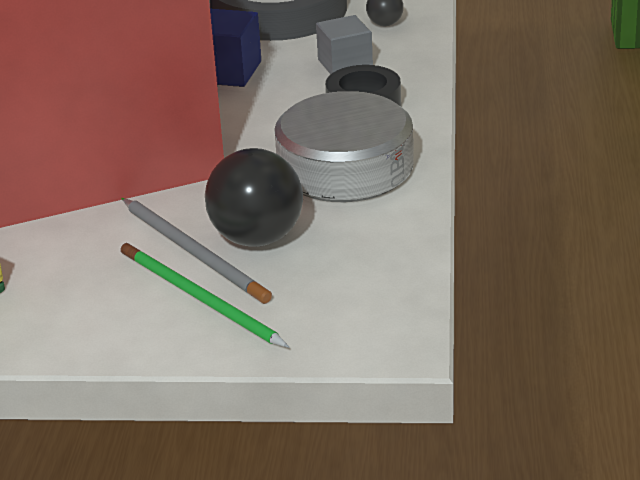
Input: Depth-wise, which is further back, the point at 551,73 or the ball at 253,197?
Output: point at 551,73
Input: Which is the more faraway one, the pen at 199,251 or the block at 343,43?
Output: block
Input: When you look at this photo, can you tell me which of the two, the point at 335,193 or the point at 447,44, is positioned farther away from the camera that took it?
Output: point at 447,44
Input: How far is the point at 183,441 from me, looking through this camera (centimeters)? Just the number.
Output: 210.0
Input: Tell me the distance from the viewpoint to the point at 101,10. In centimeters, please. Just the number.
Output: 91.1
